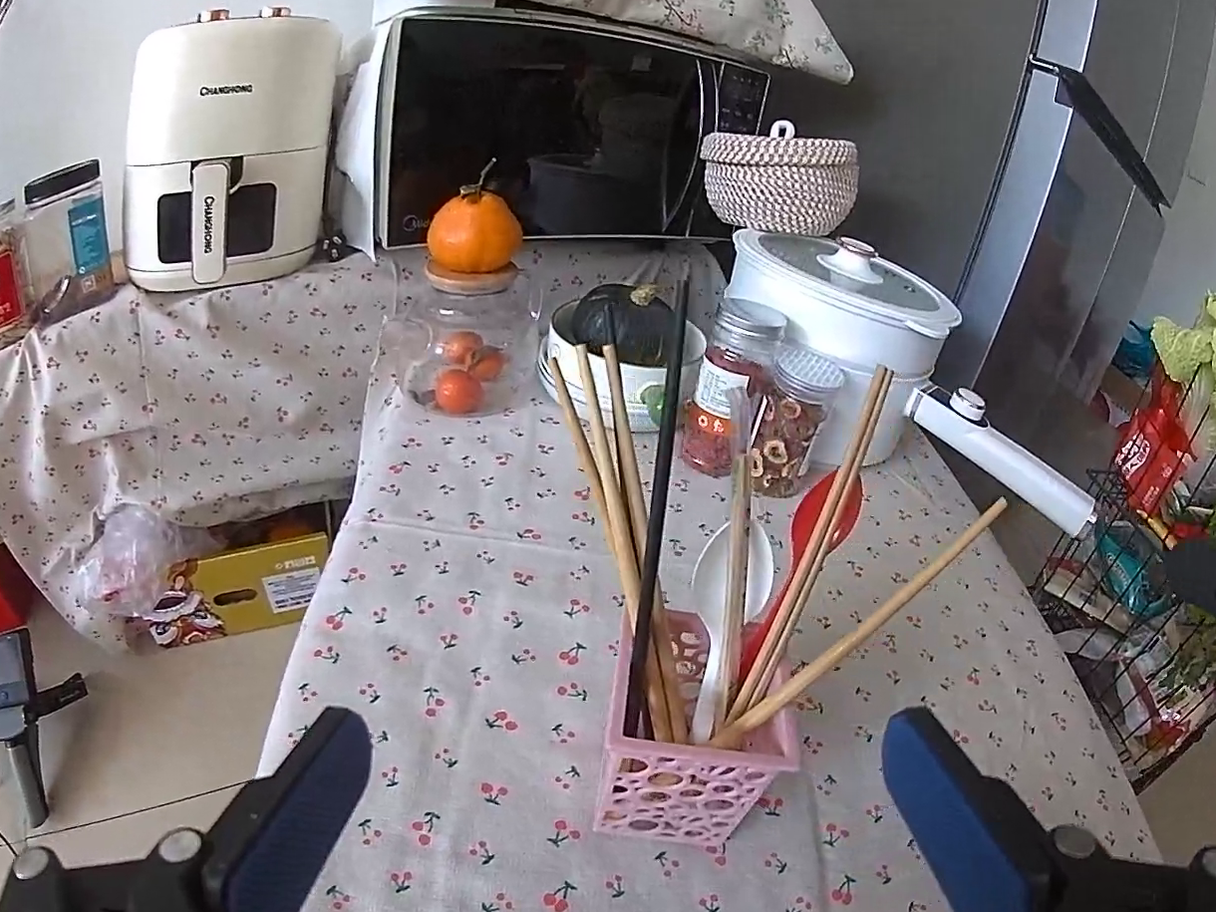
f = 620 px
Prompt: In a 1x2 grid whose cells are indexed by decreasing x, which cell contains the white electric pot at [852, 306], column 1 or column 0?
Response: Column 0

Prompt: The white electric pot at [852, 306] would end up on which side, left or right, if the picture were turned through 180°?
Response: Left

